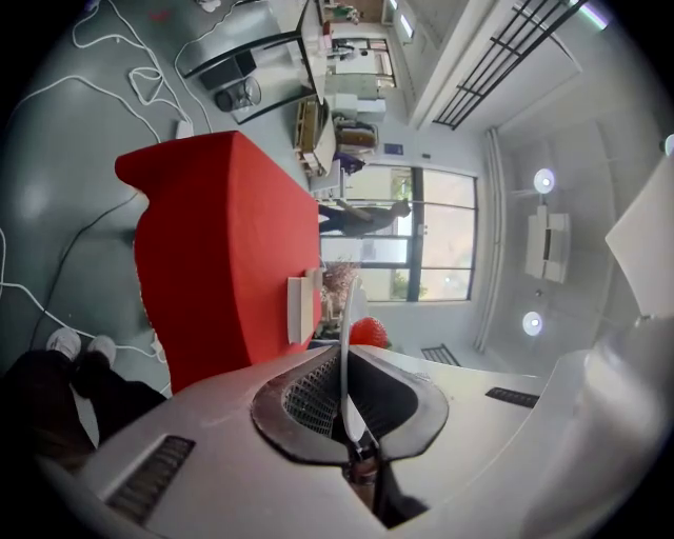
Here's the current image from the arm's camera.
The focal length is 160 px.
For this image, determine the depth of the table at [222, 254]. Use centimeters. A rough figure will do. 24
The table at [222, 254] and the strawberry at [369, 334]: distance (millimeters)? 265
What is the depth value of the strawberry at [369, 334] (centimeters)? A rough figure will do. 12
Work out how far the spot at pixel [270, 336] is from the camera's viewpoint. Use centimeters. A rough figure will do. 37
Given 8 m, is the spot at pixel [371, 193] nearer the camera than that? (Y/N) Y
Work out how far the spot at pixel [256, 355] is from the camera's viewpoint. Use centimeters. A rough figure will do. 30
